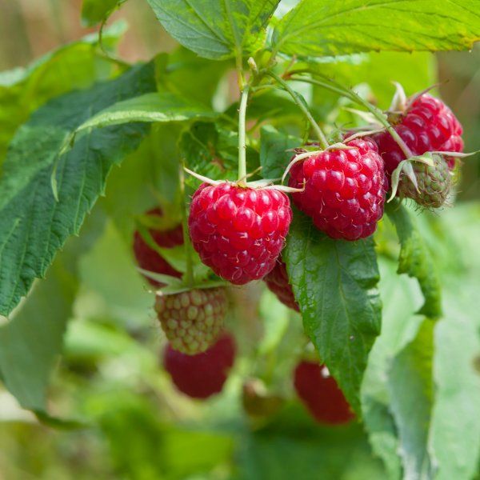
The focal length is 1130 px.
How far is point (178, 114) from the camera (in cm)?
23.0
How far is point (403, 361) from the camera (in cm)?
27.7
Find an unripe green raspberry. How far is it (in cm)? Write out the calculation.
Pixel: (192, 318)
Opposite edges: (164, 331), (227, 302)
Size in pixels = sqrt((227 - 164)^2 + (331 - 302)^2) = 69 px
Physical size: about 1.5 cm
Distance from the camera = focal length * physical size / size in pixels = 1130 * 1.5 / 69 = 24.6 cm
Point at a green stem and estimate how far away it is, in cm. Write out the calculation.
Pixel: (364, 104)
Opposite edges: (292, 72), (412, 154)
Size in pixels = sqrt((412 - 292)^2 + (154 - 72)^2) = 145 px
Physical size: about 2.9 cm
Distance from the camera = focal length * physical size / size in pixels = 1130 * 2.9 / 145 = 22.6 cm
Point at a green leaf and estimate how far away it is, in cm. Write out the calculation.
Pixel: (335, 299)
Opposite edges: (300, 213), (358, 411)
Size in pixels = sqrt((358 - 300)^2 + (411 - 213)^2) = 206 px
Physical size: about 4.1 cm
Distance from the camera = focal length * physical size / size in pixels = 1130 * 4.1 / 206 = 22.5 cm
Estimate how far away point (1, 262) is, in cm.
23.9
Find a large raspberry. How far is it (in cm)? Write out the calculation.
Pixel: (239, 230)
Opposite edges: (191, 202), (279, 253)
Size in pixels = sqrt((279 - 191)^2 + (253 - 202)^2) = 102 px
Physical size: about 1.9 cm
Distance from the camera = focal length * physical size / size in pixels = 1130 * 1.9 / 102 = 21.0 cm
